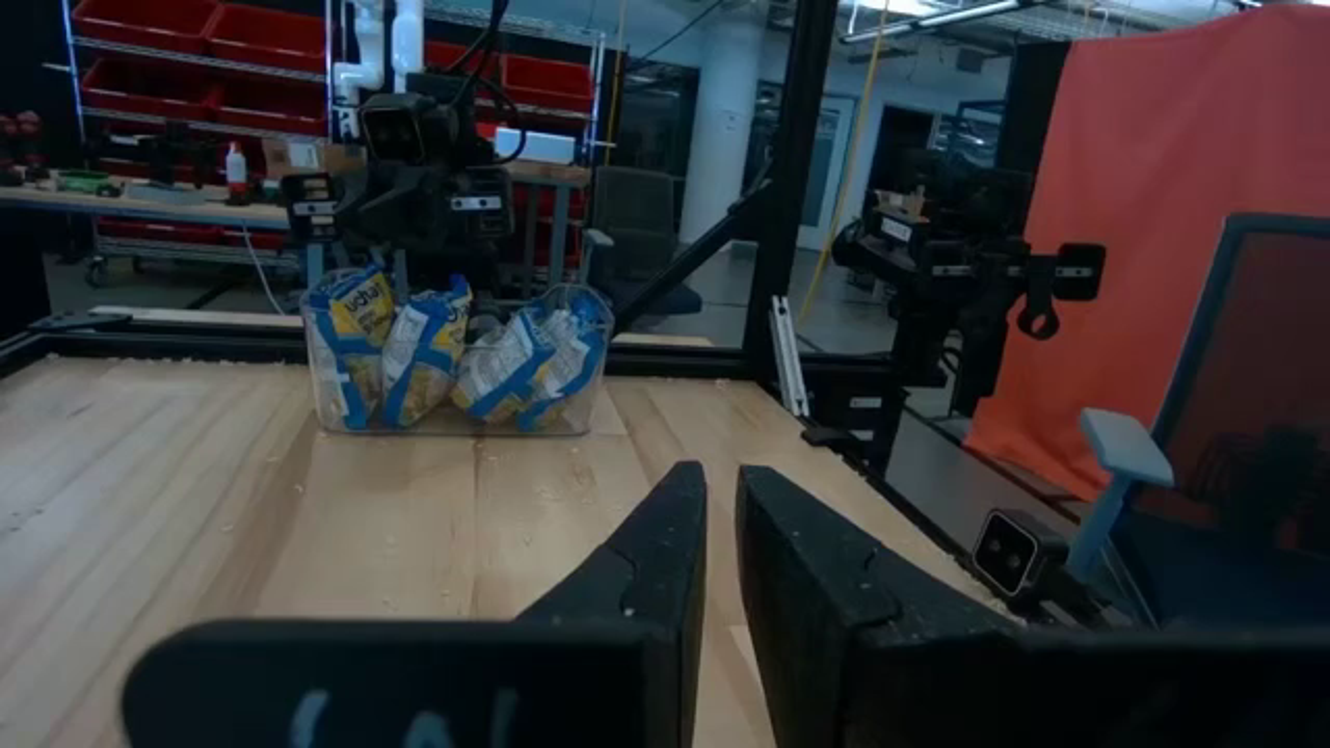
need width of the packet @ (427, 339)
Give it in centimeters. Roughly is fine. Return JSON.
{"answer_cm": 6}
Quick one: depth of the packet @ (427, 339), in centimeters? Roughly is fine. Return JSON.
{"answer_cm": 53}
